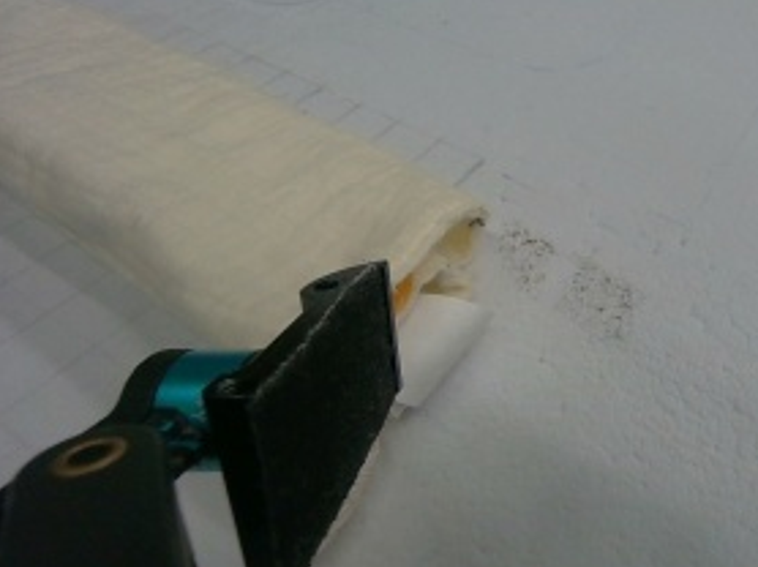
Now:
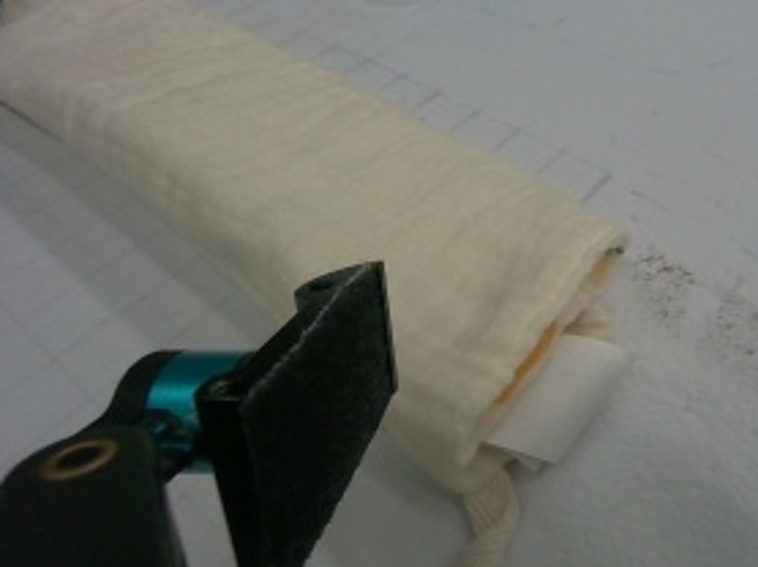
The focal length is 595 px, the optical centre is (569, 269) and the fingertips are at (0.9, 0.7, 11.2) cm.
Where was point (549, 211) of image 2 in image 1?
[411, 186]
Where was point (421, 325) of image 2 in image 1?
[283, 286]
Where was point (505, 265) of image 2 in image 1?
[366, 233]
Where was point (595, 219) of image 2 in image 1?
[454, 193]
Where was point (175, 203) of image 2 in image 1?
[35, 183]
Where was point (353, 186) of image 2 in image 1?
[225, 169]
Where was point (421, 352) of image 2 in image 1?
[280, 309]
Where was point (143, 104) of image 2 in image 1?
[0, 91]
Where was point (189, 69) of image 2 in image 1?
[52, 59]
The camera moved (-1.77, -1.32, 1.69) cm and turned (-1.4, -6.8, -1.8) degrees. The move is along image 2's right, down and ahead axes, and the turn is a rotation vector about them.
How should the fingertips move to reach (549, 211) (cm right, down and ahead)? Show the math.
Match in image 1: (411, 186)
Lens distortion: small
Without the rotation = (411, 186) rotated by (1.4, 6.8, 1.8) degrees = (487, 170)
Parallax in x = 487 − 549 = -62 px
Pixels from centre = 487 − 569 = -82 px
Depth = (focal length × move right − pixels from centre × move ahead) ÷ parallax = (595 × (-1.77) − (-82) × 1.69) ÷ (-62) = (-1053.15 − (-138.58)) ÷ (-62) = -914.57 ÷ (-62) = 14.8 cm
Right of the camera = (x − centre x) × depth ÷ focal length = (549 − 569) × 14.8 ÷ 595 = -0.5 cm
Down from the camera = (y − centre y) × depth ÷ focal length = (211 − 269) × 14.8 ÷ 595 = -1.4 cm
From the fingertips = (right, down, depth) − fingertips = (-0.5, -1.4, 14.8) − (0.9, 0.7, 11.2) = (-1.4, -2.1, 3.6) cm
If I closed now, would that point be between the fingertips? no
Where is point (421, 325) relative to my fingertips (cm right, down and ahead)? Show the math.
Match in image 1: (283, 286)
Lens distortion: small
Without the rotation = (283, 286) rotated by (1.4, 6.8, 1.8) degrees = (366, 263)
Parallax in y = 263 − 325 = -62 px
Pixels from centre = 263 − 269 = -6 px
Depth = (focal length × move down − pixels from centre × move ahead) ÷ parallax = (595 × (-1.32) − (-6) × 1.69) ÷ (-62) = (-785.4 − (-10.14)) ÷ (-62) = -775.26 ÷ (-62) = 12.5 cm
Right of the camera = (x − centre x) × depth ÷ focal length = (421 − 569) × 12.5 ÷ 595 = -3.1 cm
Down from the camera = (y − centre y) × depth ÷ focal length = (325 − 269) × 12.5 ÷ 595 = 1.2 cm
From the fingertips = (right, down, depth) − fingertips = (-3.1, 1.2, 12.5) − (0.9, 0.7, 11.2) = (-4.0, 0.5, 1.3) cm
If I closed now, would that point be between the fingertips? maybe
